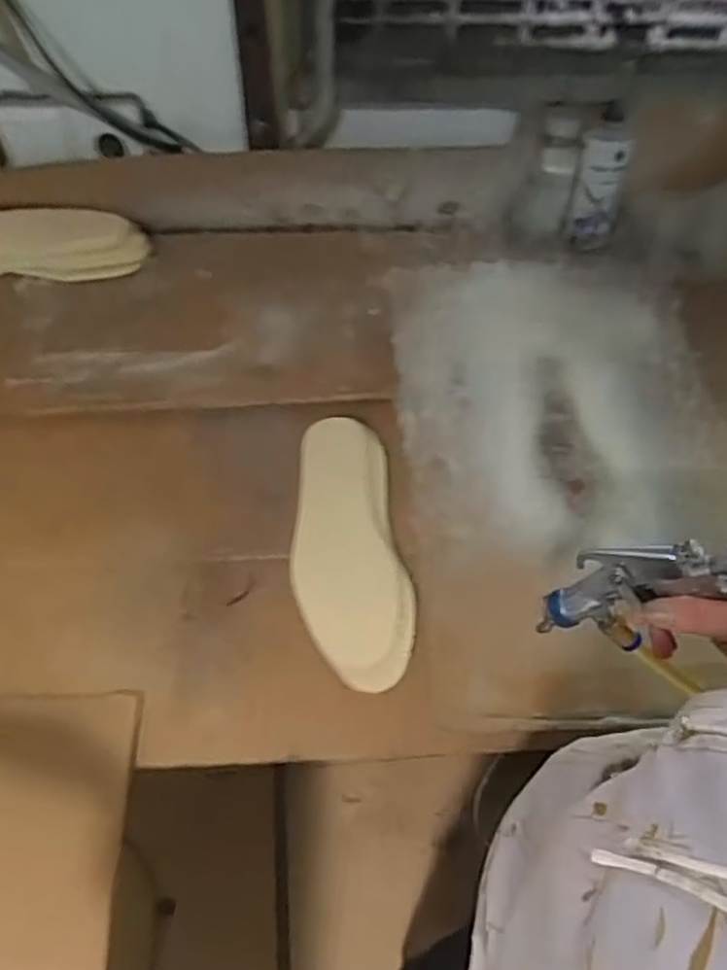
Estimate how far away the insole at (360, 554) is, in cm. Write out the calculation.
Endpoints: (317, 420), (374, 693)
True size ≈ 26.8 cm
Size in the image = √((374 - 317)² + (693 - 420)²) = 279 px
Focal length ≈ 700 px
Depth = focal length × true size / size in the image = 700 × 26.8 / 279 = 67.2 cm
